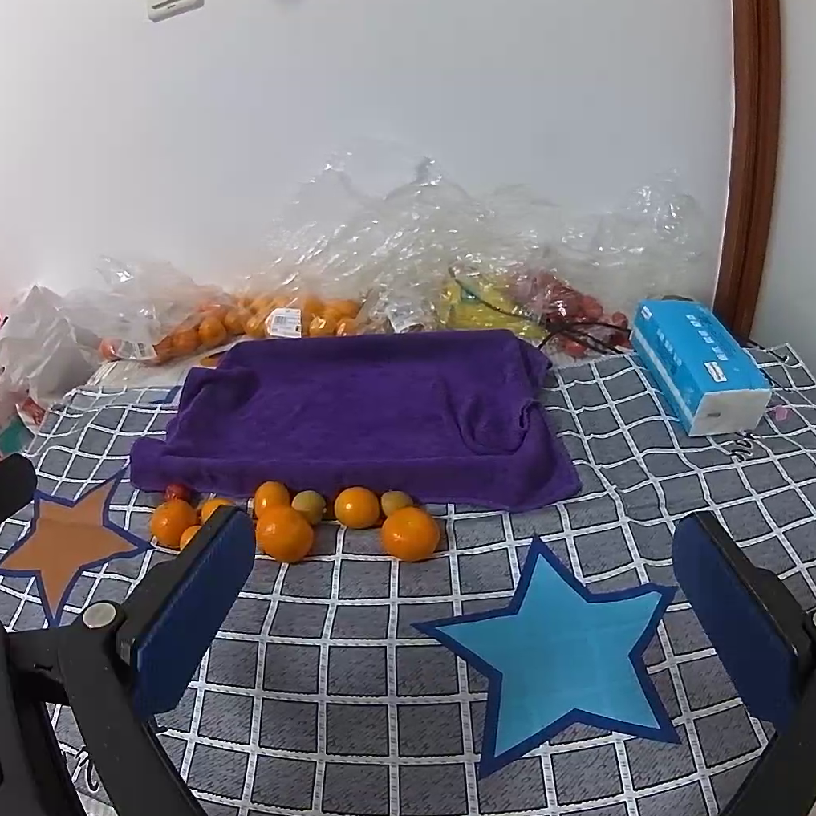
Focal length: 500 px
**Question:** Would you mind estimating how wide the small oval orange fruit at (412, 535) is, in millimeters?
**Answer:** The small oval orange fruit at (412, 535): about 41mm.

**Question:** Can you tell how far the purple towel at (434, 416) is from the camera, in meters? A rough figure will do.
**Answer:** I'd say 0.47m.

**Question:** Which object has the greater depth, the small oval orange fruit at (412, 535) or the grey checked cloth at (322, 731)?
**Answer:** I'd go with the small oval orange fruit.

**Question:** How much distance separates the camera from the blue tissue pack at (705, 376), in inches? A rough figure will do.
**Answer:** Maybe 16in.

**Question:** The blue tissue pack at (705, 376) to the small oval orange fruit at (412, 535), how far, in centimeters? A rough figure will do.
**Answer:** Somewhere around 28cm.

